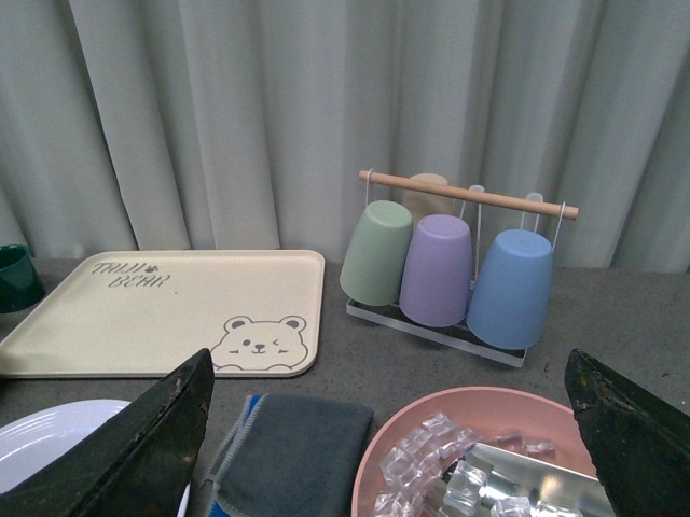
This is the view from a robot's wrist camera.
> Suppose the cup rack at 456,336 gets nudged to the left in the picture; would it end up more centred?
Yes
> With columns numbered from the right edge, is the column shift that would bring the cup rack at 456,336 to the centre positive or negative?
Positive
